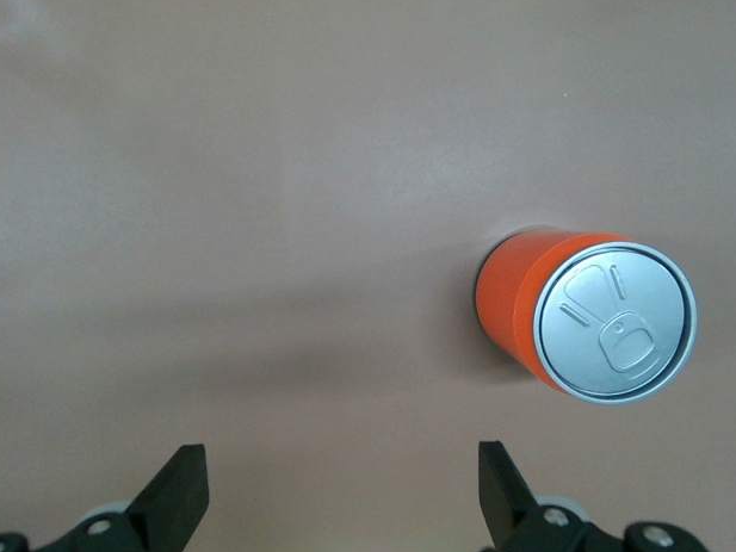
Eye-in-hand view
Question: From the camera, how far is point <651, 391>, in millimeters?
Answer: Close to 461 millimeters.

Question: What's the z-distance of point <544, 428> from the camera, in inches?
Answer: About 26.2 inches from the camera.

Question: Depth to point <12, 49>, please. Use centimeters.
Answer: Maybe 60.3 centimeters.

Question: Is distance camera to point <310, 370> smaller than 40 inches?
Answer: Yes

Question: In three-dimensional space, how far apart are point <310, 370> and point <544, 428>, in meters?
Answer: Around 0.351 meters.

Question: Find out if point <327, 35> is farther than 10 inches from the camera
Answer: Yes

